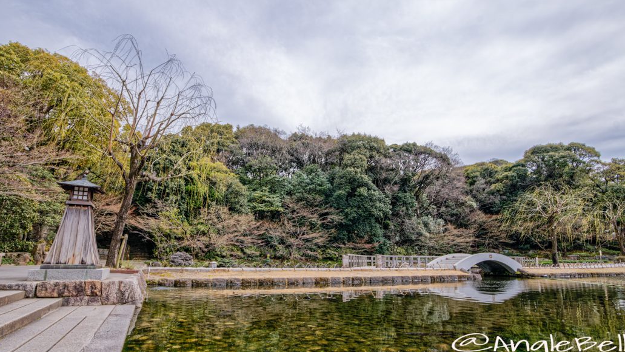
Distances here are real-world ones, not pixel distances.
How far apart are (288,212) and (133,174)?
1299 cm

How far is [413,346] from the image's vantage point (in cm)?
444

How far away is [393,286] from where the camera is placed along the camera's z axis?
13151mm

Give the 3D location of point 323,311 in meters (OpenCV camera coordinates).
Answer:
(0.22, 2.83, 6.96)

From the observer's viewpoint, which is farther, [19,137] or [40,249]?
[40,249]

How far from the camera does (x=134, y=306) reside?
16.2 feet

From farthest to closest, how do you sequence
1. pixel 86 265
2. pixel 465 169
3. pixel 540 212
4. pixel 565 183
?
pixel 465 169 > pixel 565 183 > pixel 540 212 > pixel 86 265

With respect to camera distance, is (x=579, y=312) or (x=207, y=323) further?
(x=579, y=312)

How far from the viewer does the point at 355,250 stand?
67.2 ft

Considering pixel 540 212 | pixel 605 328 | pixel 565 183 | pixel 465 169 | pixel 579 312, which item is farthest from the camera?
pixel 465 169

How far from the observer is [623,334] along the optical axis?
18.1ft

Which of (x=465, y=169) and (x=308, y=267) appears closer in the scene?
(x=308, y=267)

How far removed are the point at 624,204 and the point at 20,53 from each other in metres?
38.5

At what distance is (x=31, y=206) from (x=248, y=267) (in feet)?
28.2

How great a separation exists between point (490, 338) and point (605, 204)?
95.8 ft

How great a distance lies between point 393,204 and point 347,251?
4.81 metres

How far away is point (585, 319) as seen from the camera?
6.81 meters

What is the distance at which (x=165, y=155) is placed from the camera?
8604 millimetres

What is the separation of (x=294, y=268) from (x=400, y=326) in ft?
31.9

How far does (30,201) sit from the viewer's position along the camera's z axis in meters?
10.4

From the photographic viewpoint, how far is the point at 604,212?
25.8 m

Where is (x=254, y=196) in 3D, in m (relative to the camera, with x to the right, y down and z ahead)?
(-3.44, 1.20, 19.29)

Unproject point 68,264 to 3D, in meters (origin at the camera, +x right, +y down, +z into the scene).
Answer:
(-3.66, 1.33, 4.81)
